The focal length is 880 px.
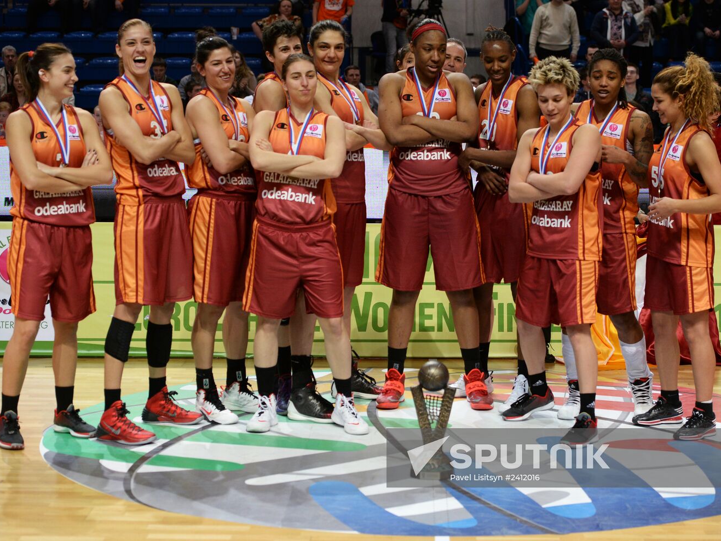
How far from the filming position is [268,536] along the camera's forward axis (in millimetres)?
3423

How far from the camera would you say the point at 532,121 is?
5334 mm

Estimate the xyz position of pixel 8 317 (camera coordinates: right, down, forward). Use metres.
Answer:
(-2.85, 0.38, 7.11)

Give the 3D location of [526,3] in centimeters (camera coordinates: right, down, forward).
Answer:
(224, -361, 1189)

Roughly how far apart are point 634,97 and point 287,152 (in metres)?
6.51

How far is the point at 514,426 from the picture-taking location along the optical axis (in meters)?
5.02

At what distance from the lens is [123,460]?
14.4 ft

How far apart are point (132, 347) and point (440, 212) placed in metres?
3.12

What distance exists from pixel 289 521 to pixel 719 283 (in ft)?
15.6

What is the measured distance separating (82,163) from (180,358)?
2880 mm

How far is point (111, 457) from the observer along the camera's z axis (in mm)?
4455

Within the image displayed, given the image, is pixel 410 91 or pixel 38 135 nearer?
pixel 38 135

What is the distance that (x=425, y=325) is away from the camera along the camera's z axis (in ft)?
23.3

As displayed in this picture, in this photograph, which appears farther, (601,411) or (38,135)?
(601,411)

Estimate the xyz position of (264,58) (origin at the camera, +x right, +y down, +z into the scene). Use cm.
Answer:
(-128, -283, 1178)

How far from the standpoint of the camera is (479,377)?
5.51m

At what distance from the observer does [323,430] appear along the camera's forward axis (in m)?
4.94

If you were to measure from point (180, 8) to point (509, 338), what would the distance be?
8.99 m

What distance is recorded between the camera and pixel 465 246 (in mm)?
5290

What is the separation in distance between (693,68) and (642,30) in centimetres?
733
